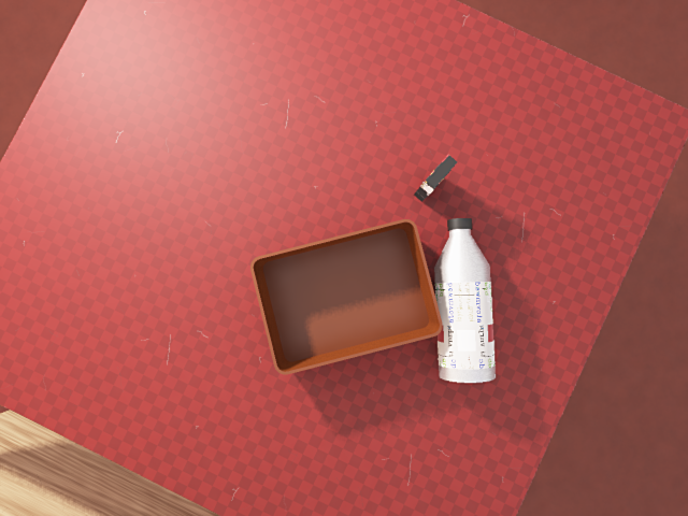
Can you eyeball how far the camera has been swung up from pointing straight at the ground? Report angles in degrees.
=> 3
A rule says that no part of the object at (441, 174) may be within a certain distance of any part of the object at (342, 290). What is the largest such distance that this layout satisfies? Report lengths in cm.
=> 4
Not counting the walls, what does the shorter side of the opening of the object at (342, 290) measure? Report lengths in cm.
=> 13
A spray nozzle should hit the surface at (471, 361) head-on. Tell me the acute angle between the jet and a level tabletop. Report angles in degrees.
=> 86
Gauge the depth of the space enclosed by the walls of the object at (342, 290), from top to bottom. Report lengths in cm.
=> 6
